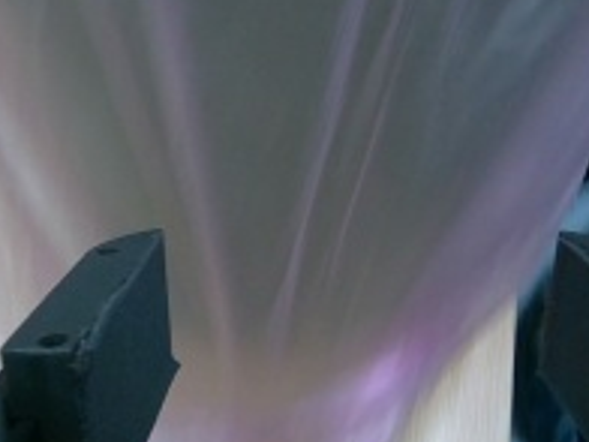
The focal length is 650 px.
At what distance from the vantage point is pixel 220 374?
8.68 inches

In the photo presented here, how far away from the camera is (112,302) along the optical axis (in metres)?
0.085

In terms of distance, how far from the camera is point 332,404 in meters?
0.215

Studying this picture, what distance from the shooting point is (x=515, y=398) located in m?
0.280

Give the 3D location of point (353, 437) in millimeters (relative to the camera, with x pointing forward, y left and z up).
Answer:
(208, -19, -71)

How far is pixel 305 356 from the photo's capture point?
224 millimetres

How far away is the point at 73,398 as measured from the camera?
73 mm

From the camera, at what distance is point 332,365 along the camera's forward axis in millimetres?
225

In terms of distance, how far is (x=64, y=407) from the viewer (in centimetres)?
7.4

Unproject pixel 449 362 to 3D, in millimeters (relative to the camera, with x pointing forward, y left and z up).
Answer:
(231, -56, -51)

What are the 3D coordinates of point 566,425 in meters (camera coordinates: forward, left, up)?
(0.255, -0.110, -0.083)

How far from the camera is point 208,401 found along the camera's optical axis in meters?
0.214
